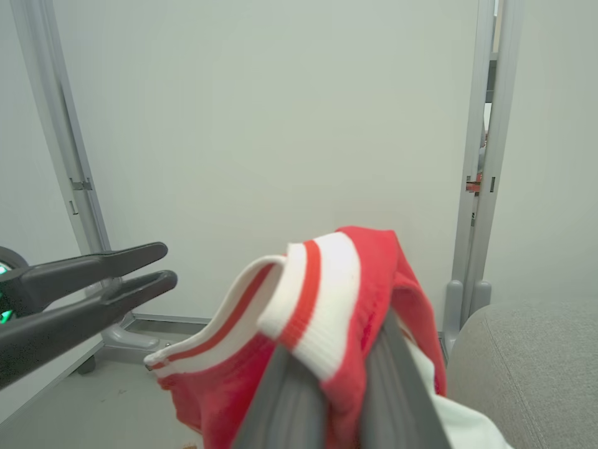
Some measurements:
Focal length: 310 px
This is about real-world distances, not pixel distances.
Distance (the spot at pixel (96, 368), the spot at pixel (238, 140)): 0.75 metres.
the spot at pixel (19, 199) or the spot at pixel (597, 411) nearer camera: The spot at pixel (597, 411).
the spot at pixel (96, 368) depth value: 0.90 metres.
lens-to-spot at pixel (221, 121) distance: 0.75 metres.
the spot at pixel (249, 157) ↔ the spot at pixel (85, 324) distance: 0.65 metres.
